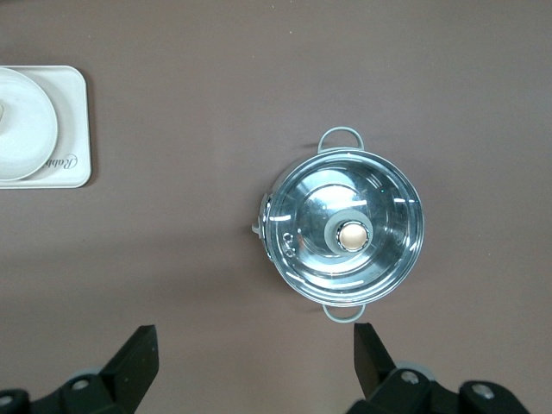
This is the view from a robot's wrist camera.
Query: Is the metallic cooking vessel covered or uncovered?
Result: Covered
Query: Is the lidded steel pot @ (345, 228) more than 900 millimetres from where the picture was taken? Answer yes or no.
Result: No.
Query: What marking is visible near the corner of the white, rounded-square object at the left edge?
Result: Upside-down dark lettering
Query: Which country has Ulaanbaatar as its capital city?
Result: Ulaanbaatar is the capital city of Mongolia.
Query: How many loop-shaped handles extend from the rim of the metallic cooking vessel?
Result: There are two loop-shaped handles.
